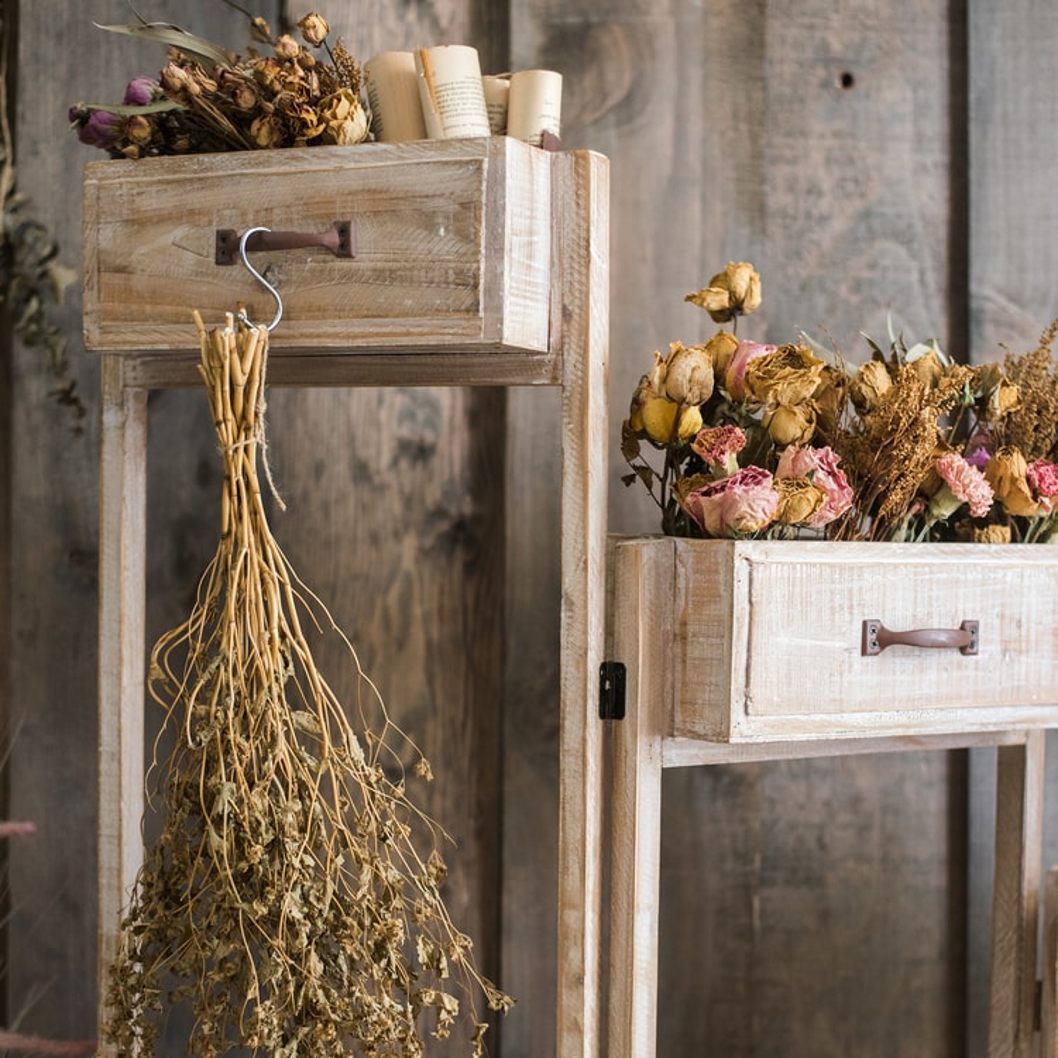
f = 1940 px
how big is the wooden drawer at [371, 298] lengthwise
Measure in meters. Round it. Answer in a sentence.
It comes to about 0.3m.
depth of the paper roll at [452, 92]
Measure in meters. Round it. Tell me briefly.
About 1.4m from the camera.
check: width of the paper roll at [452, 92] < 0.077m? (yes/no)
yes
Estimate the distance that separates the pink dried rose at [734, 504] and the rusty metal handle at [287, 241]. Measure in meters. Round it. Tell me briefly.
0.4m or so.
